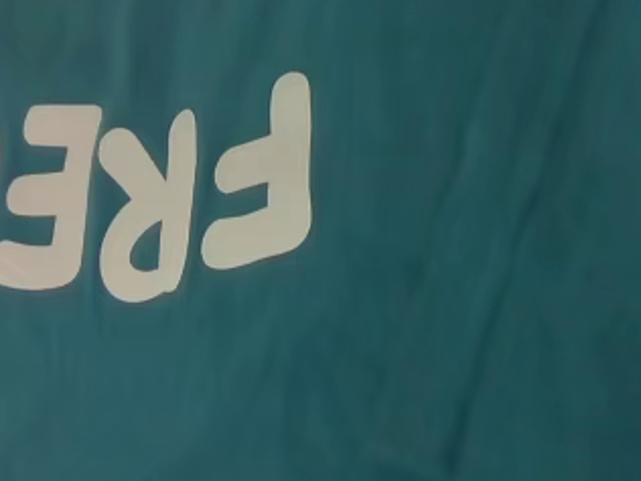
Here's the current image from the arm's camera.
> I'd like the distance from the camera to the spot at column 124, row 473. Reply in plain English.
12.3 inches or so.
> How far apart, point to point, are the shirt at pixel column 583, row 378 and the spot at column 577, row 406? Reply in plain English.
Approximately 0.2 inches.
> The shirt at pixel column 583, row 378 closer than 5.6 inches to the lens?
No.
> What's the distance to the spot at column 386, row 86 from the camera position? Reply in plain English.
Somewhere near 11.7 inches.
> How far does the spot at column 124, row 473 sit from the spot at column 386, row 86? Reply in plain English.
Approximately 4.6 inches.
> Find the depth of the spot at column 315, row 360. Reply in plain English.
Roughly 11.3 inches from the viewpoint.
